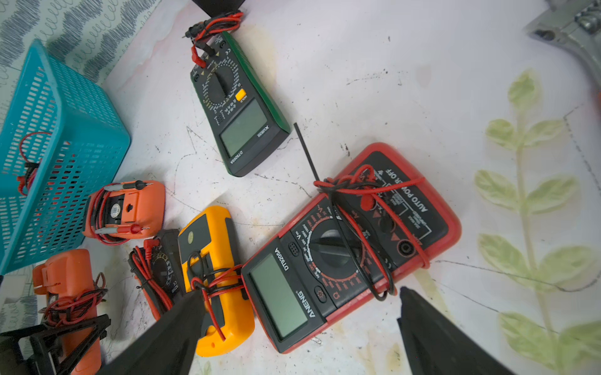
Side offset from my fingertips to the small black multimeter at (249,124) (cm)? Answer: Left by 5.6 cm.
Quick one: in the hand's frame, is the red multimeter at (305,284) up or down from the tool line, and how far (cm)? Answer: Down by 6.5 cm.
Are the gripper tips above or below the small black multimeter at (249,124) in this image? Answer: Below.
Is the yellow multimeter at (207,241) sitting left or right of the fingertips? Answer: Left.
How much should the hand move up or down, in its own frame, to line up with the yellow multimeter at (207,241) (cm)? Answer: Down by 7.1 cm.
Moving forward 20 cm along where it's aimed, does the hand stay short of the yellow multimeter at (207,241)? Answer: No.
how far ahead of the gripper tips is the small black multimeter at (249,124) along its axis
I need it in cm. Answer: 17.6 cm.
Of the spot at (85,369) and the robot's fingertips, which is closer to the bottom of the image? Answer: The spot at (85,369).
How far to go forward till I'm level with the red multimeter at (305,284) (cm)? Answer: 6.3 cm.
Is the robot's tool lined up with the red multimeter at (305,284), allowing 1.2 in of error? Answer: No.
